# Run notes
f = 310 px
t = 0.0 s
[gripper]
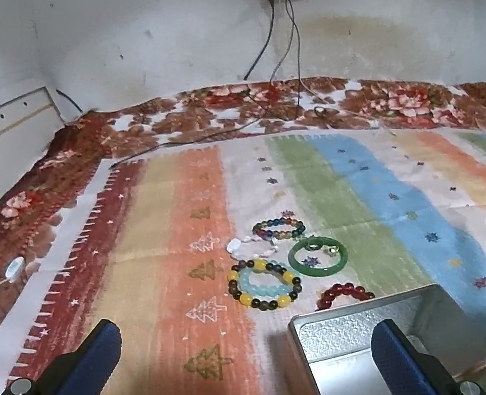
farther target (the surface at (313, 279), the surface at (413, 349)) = The surface at (313, 279).
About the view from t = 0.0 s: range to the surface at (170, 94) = 114.0 centimeters.
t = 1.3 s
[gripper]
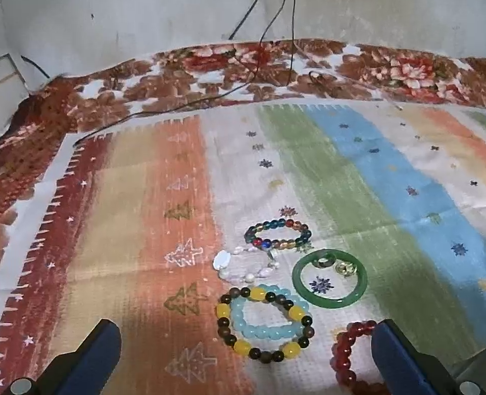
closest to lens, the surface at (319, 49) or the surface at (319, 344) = The surface at (319, 344).
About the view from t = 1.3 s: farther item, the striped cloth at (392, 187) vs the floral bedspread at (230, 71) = The floral bedspread.
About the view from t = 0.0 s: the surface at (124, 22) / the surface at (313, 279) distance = 114.0 centimeters.
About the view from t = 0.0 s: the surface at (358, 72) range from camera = 112.2 centimeters.
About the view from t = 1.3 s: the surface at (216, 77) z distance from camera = 82.1 centimeters.
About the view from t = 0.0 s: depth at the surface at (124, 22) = 99.2 centimeters.
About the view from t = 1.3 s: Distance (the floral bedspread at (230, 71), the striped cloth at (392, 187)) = 62.1 centimeters.
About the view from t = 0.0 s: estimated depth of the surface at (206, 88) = 113.3 centimeters.
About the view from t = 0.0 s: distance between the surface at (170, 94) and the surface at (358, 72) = 74.1 centimeters.
